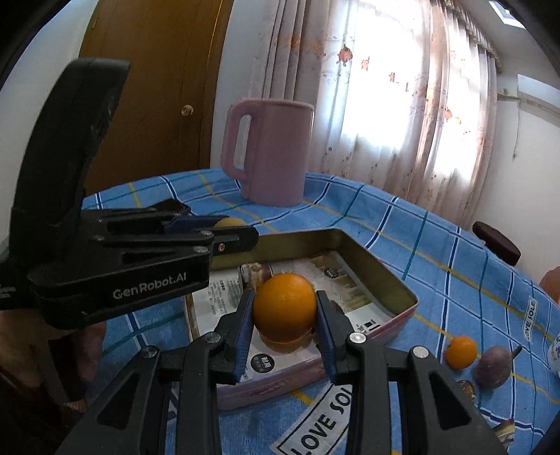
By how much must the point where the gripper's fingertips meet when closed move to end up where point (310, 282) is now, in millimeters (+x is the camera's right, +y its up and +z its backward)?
(32, -11, -116)

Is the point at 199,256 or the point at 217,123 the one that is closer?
the point at 199,256

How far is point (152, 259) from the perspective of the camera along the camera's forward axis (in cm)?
7.2

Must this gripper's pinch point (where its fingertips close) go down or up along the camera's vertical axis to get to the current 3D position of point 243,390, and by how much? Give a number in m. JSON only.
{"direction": "down", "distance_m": 0.049}

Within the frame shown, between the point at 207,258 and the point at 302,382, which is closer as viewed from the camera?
the point at 207,258

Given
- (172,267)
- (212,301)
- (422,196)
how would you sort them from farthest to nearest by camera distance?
(422,196), (212,301), (172,267)

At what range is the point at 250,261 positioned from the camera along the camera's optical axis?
0.251 meters

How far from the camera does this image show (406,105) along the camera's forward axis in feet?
3.215

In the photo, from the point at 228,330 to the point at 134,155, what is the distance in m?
1.073

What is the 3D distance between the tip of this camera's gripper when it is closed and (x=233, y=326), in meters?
0.049

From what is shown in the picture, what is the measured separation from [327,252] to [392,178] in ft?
4.064

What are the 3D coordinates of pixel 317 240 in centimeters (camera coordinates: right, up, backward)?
(4.5, 0.1, -27.2)

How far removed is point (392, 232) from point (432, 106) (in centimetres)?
135.9

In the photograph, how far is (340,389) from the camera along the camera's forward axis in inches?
5.37

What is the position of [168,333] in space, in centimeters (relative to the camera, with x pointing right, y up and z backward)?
(-10.0, -8.0, -15.7)

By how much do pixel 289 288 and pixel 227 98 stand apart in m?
1.029

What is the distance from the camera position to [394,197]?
40.9 centimetres

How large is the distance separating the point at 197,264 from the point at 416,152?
4.800ft

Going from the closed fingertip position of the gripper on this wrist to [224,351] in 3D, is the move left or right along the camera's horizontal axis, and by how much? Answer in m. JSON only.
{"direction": "left", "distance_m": 0.023}

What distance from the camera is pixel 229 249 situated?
0.131 metres

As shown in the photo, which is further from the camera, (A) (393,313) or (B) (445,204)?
(B) (445,204)

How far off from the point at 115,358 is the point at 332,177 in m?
0.515

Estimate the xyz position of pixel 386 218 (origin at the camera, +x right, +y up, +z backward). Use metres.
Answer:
(0.204, 0.044, -0.386)

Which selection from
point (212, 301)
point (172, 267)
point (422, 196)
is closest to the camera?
point (172, 267)

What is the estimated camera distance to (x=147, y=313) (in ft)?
0.545

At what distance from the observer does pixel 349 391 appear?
0.440 ft

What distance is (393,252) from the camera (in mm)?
327
